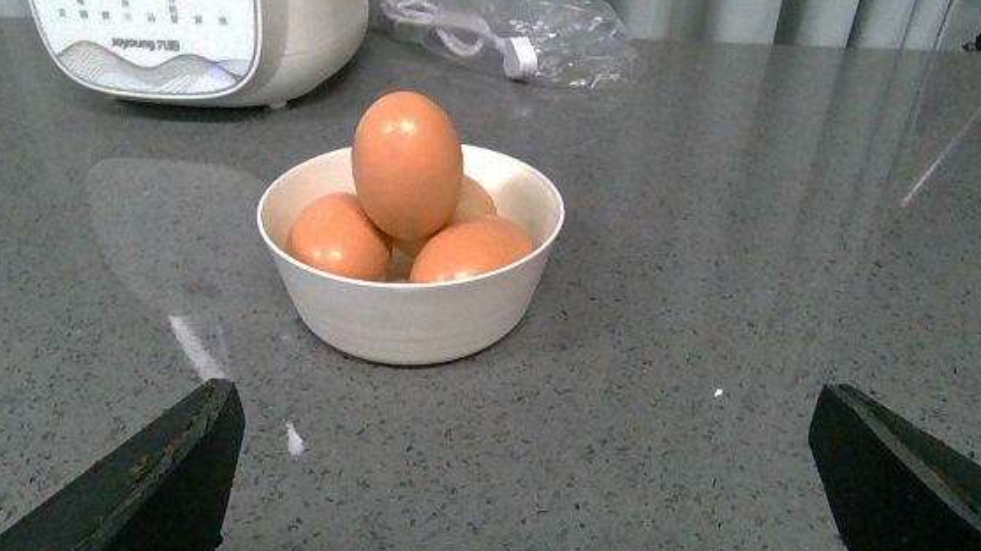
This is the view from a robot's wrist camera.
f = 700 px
Input: The bowl seen at 405,315 vs. the egg seen at 407,162 — which is nearer the gripper?
Output: the bowl
